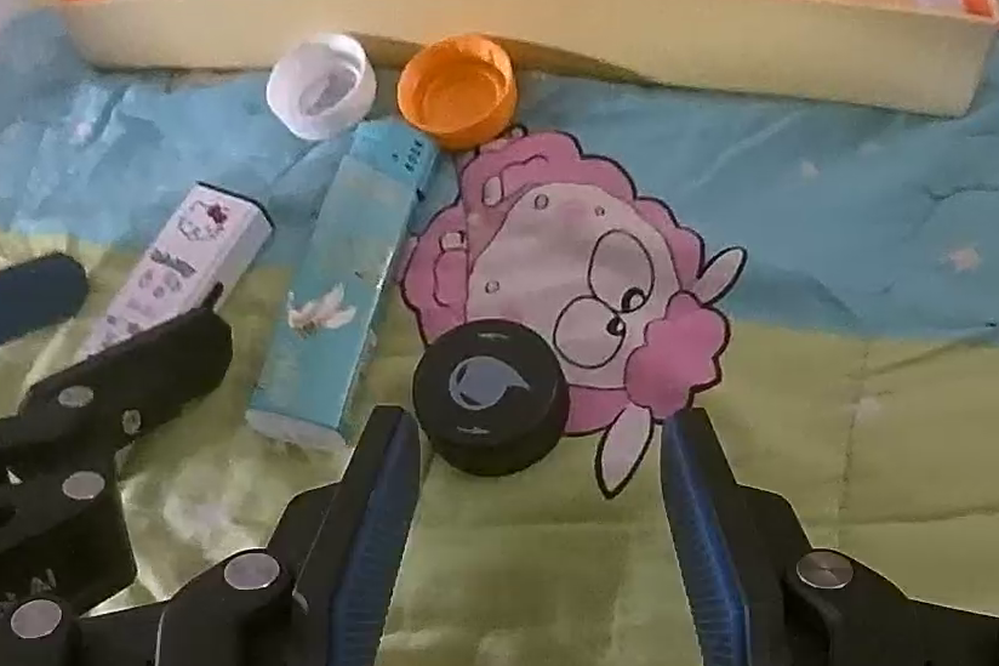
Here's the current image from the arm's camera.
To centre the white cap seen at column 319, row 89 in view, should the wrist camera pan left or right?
left
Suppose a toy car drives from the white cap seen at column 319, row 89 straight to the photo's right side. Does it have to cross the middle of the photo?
yes
